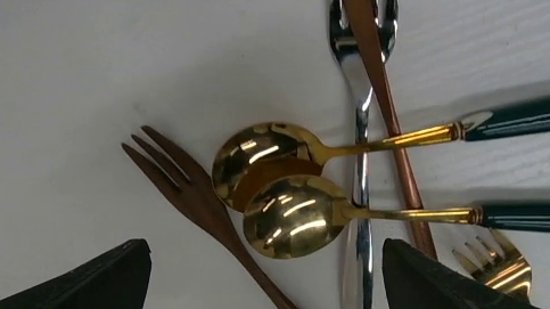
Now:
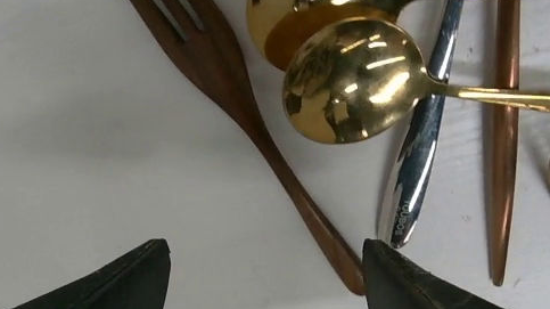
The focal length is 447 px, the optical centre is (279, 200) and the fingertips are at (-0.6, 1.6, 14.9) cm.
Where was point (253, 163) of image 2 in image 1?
[239, 276]
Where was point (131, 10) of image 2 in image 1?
[142, 175]
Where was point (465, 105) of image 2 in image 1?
[386, 223]
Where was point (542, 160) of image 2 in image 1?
[460, 257]
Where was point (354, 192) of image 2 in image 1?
[319, 291]
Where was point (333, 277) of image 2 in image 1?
out of view
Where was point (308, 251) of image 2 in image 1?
out of view
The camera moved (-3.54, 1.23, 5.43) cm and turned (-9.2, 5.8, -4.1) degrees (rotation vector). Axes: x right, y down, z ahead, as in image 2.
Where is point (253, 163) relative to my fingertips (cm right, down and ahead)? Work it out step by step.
Same point in image 1: (239, 276)
Lens distortion: small
With the camera's turn undone = (239, 276) rotated by (9.2, -5.8, 4.1) degrees = (191, 199)
Parallax in x = 191 - 253 = -62 px
Pixels from centre = 191 - 279 = -88 px
Depth = (focal length * move right - pixels from centre * move ahead) / parallax = (447 * (-3.54) - (-88) * 5.43) / (-62) = (-1582.38 - (-477.84)) / (-62) = -1104.54 / (-62) = 17.8 cm
Right of the camera = (x - centre x) * depth / focal length = (253 - 279) * 17.8 / 447 = -1.0 cm
Down from the camera = (y - centre y) * depth / focal length = (163 - 200) * 17.8 / 447 = -1.5 cm
Offset = (right, down, depth) - fingertips = (-1.0, -1.5, 17.8) - (-0.6, 1.6, 14.9) = (-0.4, -3.1, 2.9) cm
Would closing now pinch that exact spot? no
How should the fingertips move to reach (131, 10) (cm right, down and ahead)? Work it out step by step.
Same point in image 1: (142, 175)
Lens distortion: small
With the camera's turn undone = (142, 175) rotated by (9.2, -5.8, 4.1) degrees = (92, 87)
Parallax in y = 87 - 10 = 77 px
Pixels from centre = 87 - 200 = -113 px
Depth = (focal length * move down - pixels from centre * move ahead) / parallax = (447 * 1.23 - (-113) * 5.43) / 77 = (549.81 - (-613.59)) / 77 = 1163.4 / 77 = 15.1 cm
Right of the camera = (x - centre x) * depth / focal length = (131 - 279) * 15.1 / 447 = -5.0 cm
Down from the camera = (y - centre y) * depth / focal length = (10 - 200) * 15.1 / 447 = -6.4 cm
Offset = (right, down, depth) - fingertips = (-5.0, -6.4, 15.1) - (-0.6, 1.6, 14.9) = (-4.4, -8.0, 0.2) cm
Would closing now pinch that exact spot? no
